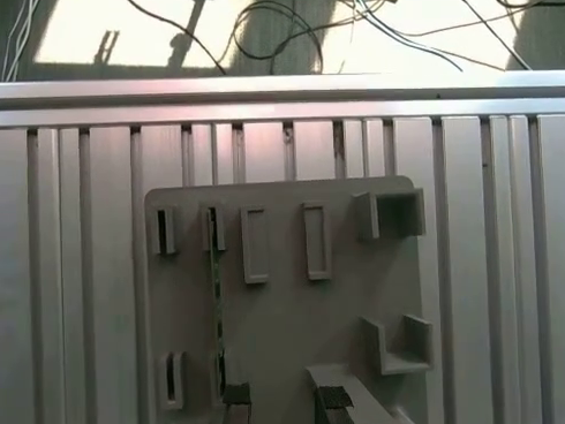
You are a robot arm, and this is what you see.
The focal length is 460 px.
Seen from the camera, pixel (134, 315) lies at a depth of 34.1 cm.
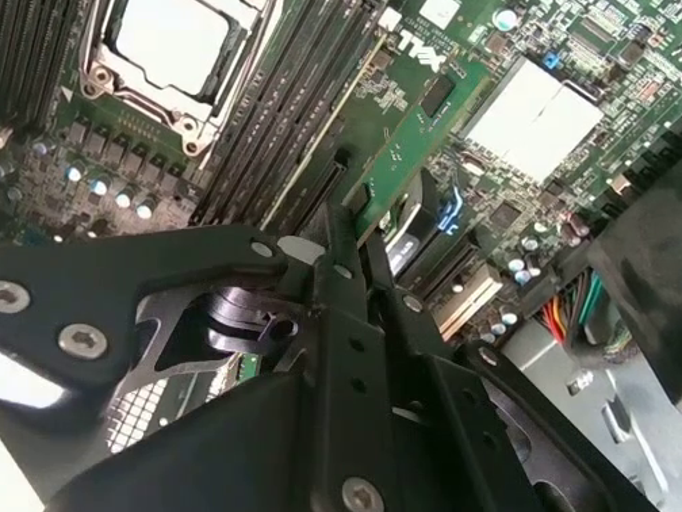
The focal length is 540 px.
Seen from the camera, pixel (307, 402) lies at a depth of 8.2 cm.
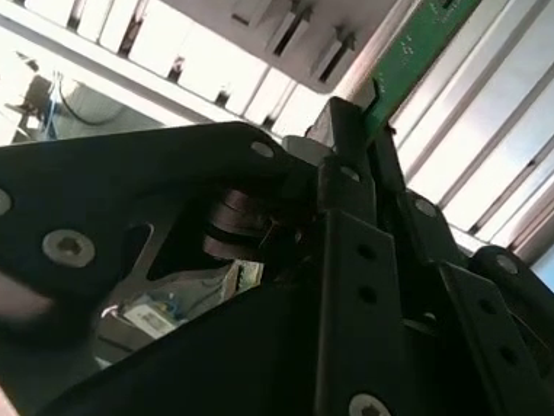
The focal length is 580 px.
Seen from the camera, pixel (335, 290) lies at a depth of 8.4 cm.
